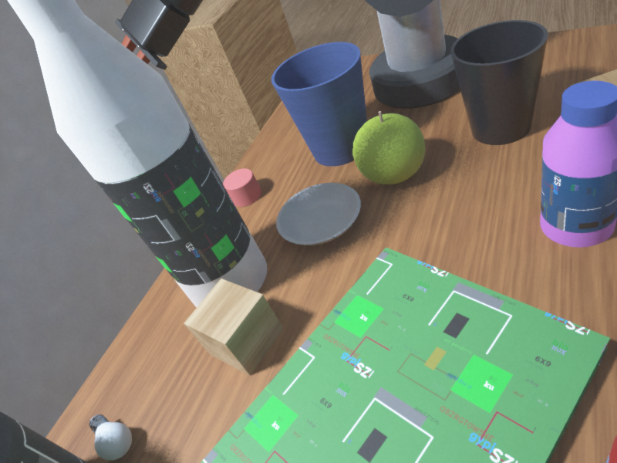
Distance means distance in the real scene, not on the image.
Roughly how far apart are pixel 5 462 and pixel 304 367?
178mm

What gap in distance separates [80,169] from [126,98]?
0.492 metres

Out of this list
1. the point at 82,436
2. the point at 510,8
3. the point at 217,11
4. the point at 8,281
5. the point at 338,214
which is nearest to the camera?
the point at 82,436

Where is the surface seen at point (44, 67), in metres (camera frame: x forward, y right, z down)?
(0.271, -0.154, -0.095)

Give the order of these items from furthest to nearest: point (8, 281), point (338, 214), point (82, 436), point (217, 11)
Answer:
point (217, 11) > point (8, 281) > point (338, 214) > point (82, 436)

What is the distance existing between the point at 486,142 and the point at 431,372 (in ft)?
0.820

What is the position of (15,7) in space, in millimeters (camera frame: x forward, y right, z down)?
(253, -159, -122)

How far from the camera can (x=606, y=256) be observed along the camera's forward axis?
326 millimetres

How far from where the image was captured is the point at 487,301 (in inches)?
12.46

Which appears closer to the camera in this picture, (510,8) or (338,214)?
(338,214)

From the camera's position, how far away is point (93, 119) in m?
0.275

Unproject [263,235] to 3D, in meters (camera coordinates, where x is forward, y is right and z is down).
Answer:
(0.456, -0.044, 0.004)

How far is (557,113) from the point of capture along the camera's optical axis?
448 mm

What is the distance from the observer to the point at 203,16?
134.5 centimetres

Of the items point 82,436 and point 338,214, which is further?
point 338,214

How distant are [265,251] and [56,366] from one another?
17.97 inches

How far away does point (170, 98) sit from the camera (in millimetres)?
308

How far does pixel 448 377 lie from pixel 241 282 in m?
0.181

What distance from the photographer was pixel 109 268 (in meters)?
0.764

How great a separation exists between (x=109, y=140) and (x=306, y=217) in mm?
209

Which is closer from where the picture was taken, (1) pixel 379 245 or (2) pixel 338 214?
(1) pixel 379 245

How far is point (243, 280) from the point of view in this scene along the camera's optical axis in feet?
1.277

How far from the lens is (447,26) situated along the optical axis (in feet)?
6.994
